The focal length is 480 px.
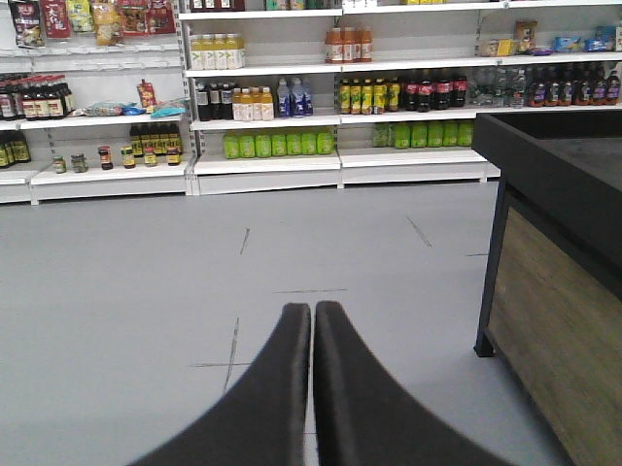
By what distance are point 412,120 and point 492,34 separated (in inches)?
28.36

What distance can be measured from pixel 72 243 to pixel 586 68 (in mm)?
3102

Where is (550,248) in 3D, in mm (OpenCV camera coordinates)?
(542, 70, 1084)

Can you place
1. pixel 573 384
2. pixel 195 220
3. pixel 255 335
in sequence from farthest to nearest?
pixel 195 220, pixel 255 335, pixel 573 384

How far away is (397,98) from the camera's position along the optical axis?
2954 mm

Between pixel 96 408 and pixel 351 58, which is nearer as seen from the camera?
pixel 96 408

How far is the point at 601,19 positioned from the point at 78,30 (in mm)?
3186

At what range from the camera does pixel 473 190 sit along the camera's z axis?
9.366 ft

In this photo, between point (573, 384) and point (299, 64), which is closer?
point (573, 384)

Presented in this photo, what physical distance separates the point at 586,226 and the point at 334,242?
1.480m

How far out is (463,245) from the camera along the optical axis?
221.7 cm

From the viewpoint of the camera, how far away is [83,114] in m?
2.900

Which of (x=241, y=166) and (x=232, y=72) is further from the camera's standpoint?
(x=241, y=166)

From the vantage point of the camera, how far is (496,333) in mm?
1392

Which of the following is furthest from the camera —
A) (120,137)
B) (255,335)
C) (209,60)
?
(120,137)

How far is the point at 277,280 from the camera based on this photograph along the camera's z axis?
1980 millimetres

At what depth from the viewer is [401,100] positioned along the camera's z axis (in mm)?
3014

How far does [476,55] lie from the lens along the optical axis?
120.70 inches

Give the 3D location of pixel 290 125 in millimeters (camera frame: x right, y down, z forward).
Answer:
(-108, -549, 2891)

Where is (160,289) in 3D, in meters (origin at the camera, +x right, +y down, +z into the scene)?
(-0.591, 0.294, 1.946)

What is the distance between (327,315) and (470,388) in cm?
143.8

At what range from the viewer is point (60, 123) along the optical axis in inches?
109.43

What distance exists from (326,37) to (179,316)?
1939mm
